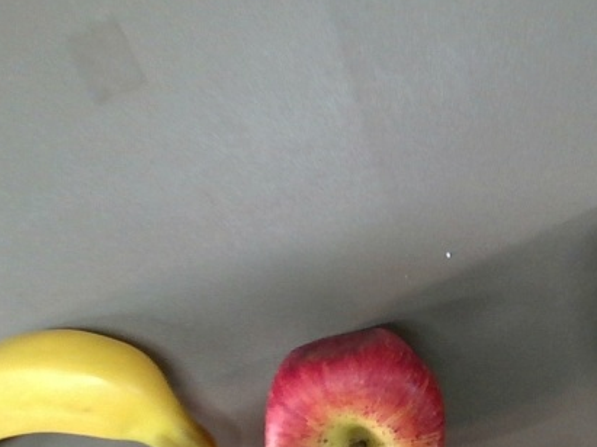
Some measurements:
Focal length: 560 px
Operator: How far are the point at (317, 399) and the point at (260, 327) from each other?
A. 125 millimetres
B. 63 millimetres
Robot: B. 63 millimetres
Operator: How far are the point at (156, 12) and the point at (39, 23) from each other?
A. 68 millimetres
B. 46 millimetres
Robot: B. 46 millimetres
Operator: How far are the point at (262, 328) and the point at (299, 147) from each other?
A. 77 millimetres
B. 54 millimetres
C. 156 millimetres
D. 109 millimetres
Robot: A. 77 millimetres
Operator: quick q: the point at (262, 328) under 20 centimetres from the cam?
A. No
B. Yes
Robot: A. No
